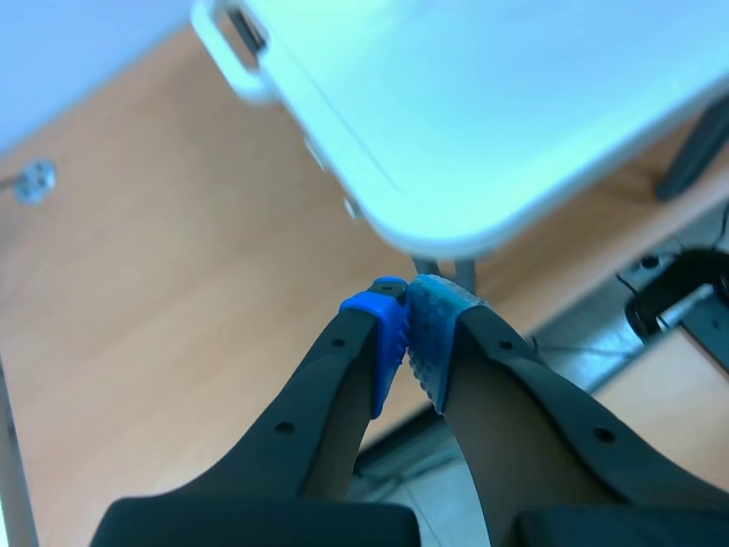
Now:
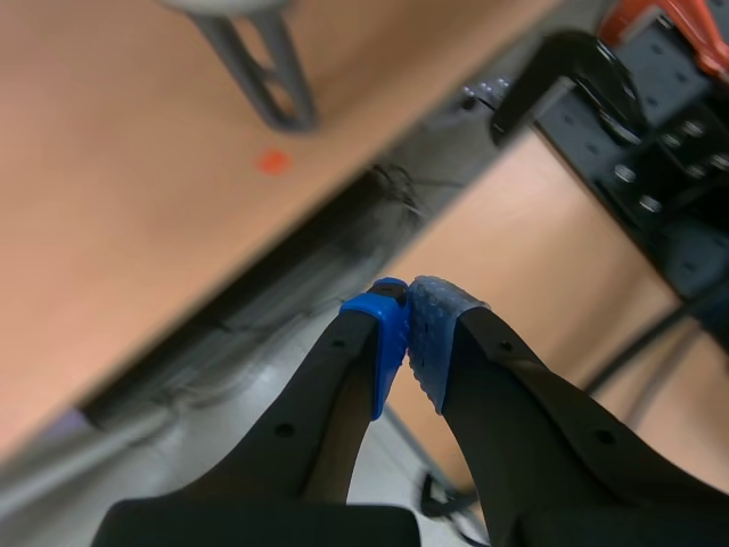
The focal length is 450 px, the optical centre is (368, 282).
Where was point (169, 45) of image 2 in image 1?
[365, 254]
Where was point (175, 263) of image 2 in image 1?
hidden
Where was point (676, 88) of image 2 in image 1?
out of view
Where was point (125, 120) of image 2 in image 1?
[325, 307]
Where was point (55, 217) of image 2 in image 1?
[260, 378]
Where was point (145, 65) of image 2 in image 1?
[345, 268]
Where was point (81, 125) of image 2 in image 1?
[292, 309]
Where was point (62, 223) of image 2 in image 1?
[264, 384]
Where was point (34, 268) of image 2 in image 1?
[237, 418]
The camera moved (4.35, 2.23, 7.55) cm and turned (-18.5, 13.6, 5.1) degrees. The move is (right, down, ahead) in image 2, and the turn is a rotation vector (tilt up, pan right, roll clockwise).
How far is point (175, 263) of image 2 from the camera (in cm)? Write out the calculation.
In image 1: hidden, so can't triangulate
Depth ≈ 38.8 cm
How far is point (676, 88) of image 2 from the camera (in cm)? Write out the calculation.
In image 1: out of view, so can't triangulate
Depth ≈ 35.1 cm
